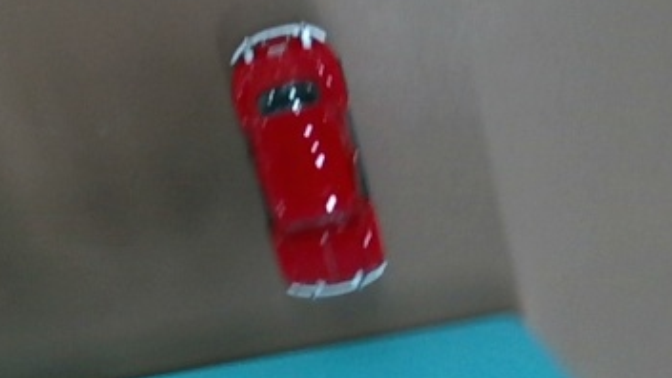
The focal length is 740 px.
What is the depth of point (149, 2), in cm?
30.7
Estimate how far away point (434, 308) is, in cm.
33.4
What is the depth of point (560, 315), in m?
0.33
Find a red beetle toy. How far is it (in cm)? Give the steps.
Pixel: (289, 81)
Endpoints: (273, 27), (340, 293)
Apparent size = √((340 − 273)² + (293 − 27)²) = 274 px
True size ≈ 11.5 cm
Depth = focal length × true size ÷ apparent size = 740 × 11.5 ÷ 274 = 31.1 cm
